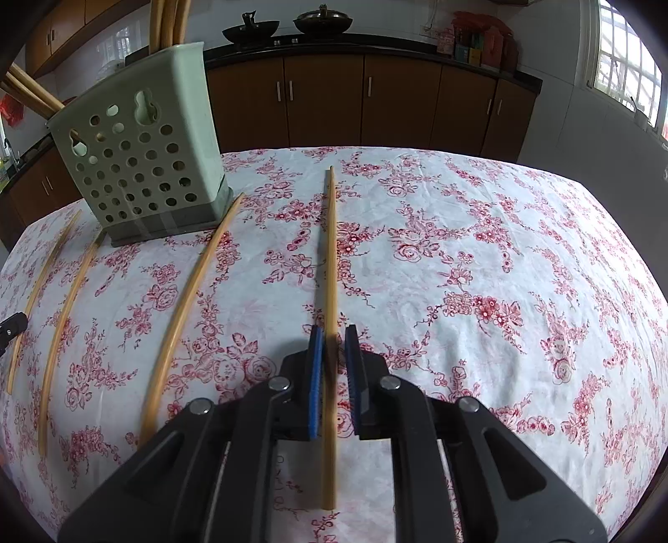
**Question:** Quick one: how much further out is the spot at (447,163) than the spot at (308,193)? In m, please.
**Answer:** 0.057 m

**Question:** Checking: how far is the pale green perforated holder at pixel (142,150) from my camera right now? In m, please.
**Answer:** 0.122 m

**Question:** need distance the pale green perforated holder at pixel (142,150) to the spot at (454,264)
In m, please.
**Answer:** 0.230 m

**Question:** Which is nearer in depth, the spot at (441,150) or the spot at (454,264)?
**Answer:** the spot at (454,264)

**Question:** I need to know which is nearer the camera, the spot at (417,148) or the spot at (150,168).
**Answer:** the spot at (150,168)

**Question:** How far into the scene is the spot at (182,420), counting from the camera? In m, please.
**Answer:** 0.058 m

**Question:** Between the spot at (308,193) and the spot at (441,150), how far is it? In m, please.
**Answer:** 1.424 m

